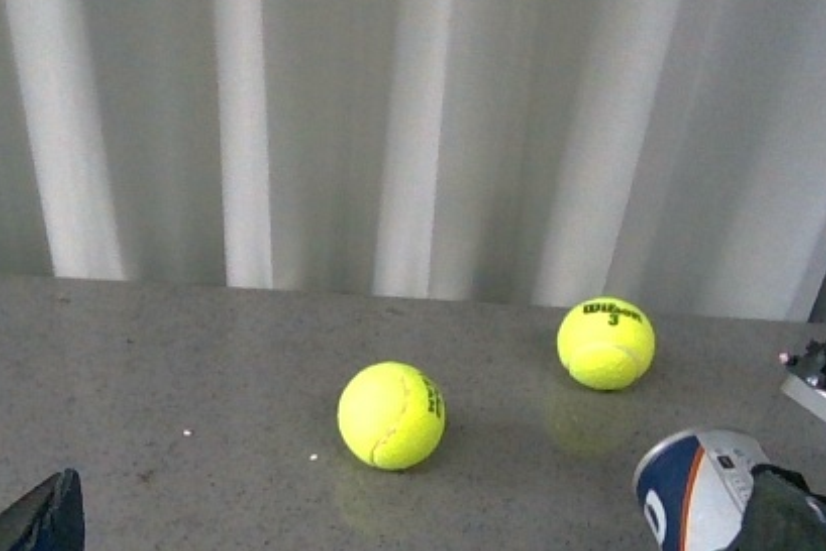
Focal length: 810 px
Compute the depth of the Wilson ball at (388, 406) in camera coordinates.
49 centimetres
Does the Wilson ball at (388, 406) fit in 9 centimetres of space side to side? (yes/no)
Yes
